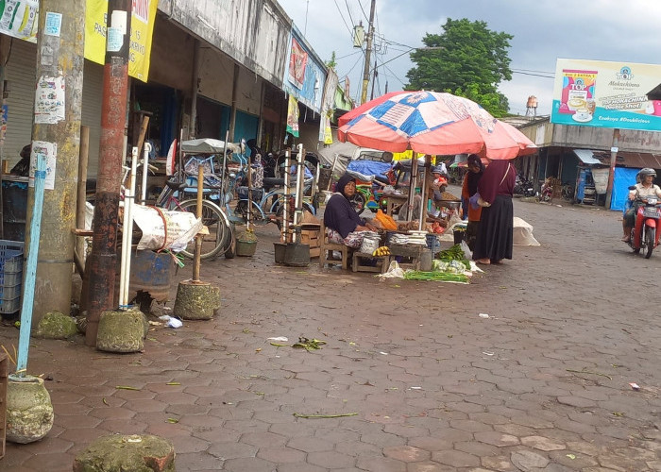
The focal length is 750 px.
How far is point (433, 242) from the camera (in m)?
10.695
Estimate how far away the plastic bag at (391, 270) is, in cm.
968.8
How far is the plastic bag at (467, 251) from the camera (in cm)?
1202.3
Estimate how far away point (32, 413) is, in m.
3.570
